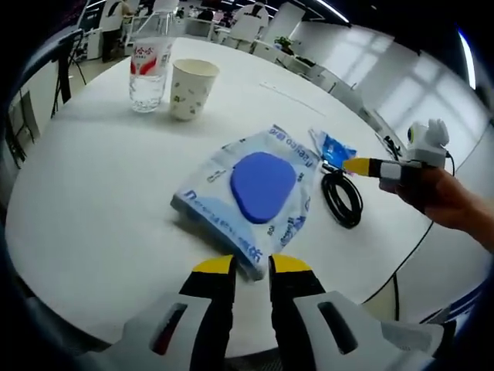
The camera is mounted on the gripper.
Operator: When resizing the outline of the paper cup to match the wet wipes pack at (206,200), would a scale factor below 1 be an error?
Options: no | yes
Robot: yes
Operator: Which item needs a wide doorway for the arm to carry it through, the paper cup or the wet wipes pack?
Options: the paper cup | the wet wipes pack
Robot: the wet wipes pack
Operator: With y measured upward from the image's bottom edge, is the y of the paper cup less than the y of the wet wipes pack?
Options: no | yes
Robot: no
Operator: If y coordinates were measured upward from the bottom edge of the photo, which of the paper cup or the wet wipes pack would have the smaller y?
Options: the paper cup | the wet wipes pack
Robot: the wet wipes pack
